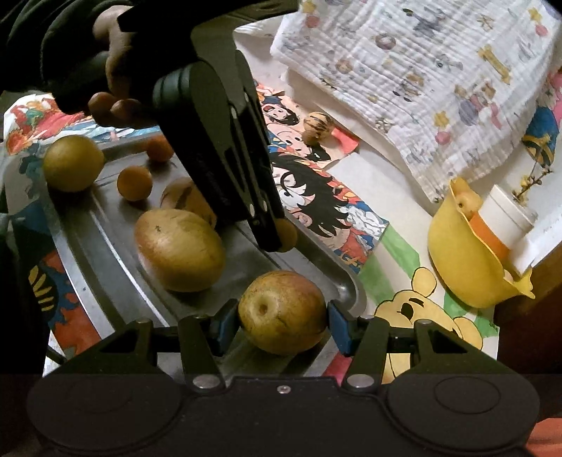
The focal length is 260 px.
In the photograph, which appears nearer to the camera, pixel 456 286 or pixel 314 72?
pixel 456 286

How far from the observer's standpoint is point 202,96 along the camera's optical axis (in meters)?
0.097

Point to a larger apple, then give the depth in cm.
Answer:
(282,311), 11.9 cm

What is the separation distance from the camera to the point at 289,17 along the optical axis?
33.7 centimetres

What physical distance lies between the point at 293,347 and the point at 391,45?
0.460 metres

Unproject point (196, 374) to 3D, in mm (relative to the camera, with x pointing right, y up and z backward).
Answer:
(-22, -32, -56)

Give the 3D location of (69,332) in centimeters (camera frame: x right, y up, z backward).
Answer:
(-14.0, -5.8, -12.1)

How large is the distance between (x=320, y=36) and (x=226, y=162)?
0.414m

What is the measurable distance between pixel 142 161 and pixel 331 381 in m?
0.285

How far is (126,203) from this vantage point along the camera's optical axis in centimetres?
20.8

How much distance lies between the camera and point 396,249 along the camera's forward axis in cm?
32.7

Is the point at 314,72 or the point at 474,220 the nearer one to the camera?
the point at 474,220

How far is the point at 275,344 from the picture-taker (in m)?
0.121

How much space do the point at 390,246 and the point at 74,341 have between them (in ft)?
1.137

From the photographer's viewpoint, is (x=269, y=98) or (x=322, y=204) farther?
(x=269, y=98)

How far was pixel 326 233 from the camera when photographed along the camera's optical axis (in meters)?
0.294

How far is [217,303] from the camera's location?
0.185 metres

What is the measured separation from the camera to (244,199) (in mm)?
132
